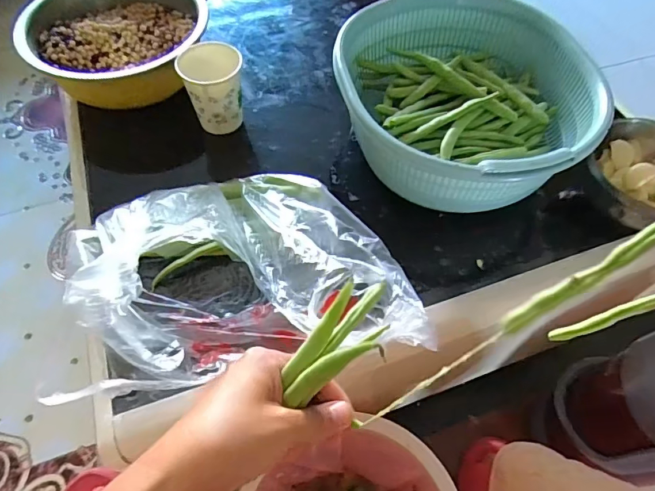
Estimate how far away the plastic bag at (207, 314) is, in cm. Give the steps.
Endpoints: (38, 399), (435, 337)
Real size: about 36.0 cm
Size in the image = sqrt((435 - 38)^2 + (399 - 337)^2) = 402 px
Focal length: about 450 px
Depth = focal length * real size / size in the image = 450 * 36.0 / 402 = 40.3 cm
